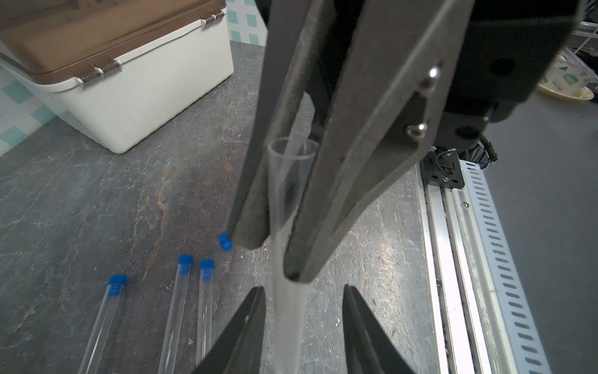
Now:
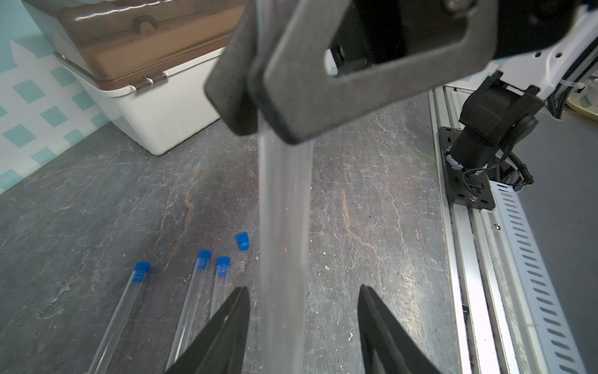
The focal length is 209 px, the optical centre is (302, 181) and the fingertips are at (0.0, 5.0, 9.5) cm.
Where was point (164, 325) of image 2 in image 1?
[150, 336]
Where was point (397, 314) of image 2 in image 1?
[379, 296]
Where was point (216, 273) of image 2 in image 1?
[200, 276]
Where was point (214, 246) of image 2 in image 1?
[195, 249]
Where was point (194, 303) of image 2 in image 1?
[180, 310]
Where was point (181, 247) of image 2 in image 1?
[159, 253]
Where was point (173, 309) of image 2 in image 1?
[157, 319]
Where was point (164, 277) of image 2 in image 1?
[143, 287]
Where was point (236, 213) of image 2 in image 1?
[215, 211]
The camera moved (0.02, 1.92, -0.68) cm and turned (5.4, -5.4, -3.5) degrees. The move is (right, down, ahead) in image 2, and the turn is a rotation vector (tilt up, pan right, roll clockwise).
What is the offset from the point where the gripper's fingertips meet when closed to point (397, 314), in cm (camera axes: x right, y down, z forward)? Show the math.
Match in image 1: (379, 296)
Lens distortion: small
Without the rotation = (379, 296) rotated by (-5.4, 5.4, 3.5) degrees = (399, 334)
Shift in y = 334 - 314 = 20 px
Pixels from centre = 334 - 181 = 153 px
Depth = (focal length * move down - pixels from centre * move ahead) / shift = (209 * 1.92 - 153 * (-0.68)) / 20 = (401.28 - (-104.04)) / 20 = 505.32 / 20 = 25.3 cm
Right of the camera ~ 11.4 cm
Down from the camera ~ 15.1 cm
Offset = (right, down, depth) - fingertips = (11.4, 15.1, 25.3) - (0.0, 5.0, 9.5) = (11.4, 10.1, 15.8) cm
Would closing now pinch that exact spot? no
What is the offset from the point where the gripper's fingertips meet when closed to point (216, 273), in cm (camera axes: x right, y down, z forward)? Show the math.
Match in image 1: (200, 276)
Lens distortion: small
Without the rotation = (200, 276) rotated by (-5.4, 5.4, 3.5) degrees = (213, 290)
Shift in y = 290 - 273 = 17 px
Pixels from centre = 290 - 181 = 109 px
Depth = (focal length * move down - pixels from centre * move ahead) / shift = (209 * 1.92 - 109 * (-0.68)) / 17 = (401.28 - (-74.12)) / 17 = 475.4 / 17 = 28.0 cm
Right of the camera ~ -11.5 cm
Down from the camera ~ 11.5 cm
Offset = (right, down, depth) - fingertips = (-11.5, 11.5, 28.0) - (0.0, 5.0, 9.5) = (-11.5, 6.5, 18.5) cm
Would closing now pinch that exact spot? no
